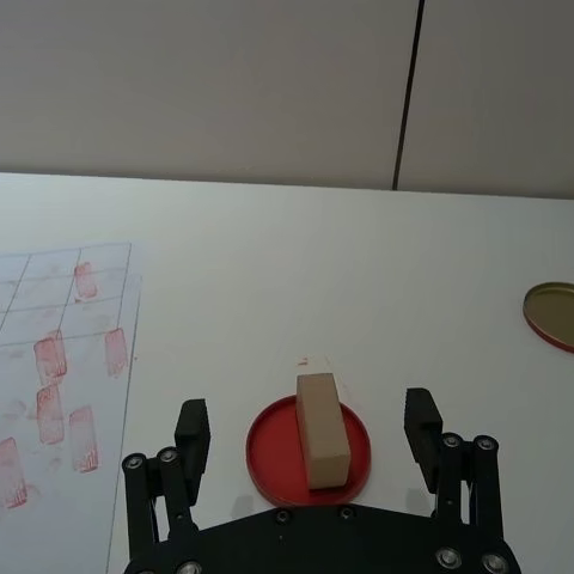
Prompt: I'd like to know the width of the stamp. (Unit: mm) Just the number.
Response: 21

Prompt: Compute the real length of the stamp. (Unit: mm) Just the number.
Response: 54

